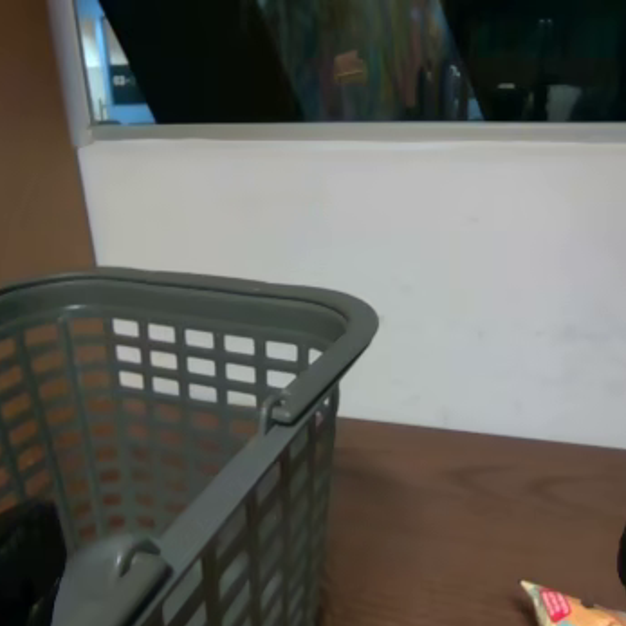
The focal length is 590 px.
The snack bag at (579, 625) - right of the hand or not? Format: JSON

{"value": true}

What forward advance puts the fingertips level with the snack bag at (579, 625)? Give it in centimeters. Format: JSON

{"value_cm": 19.9}

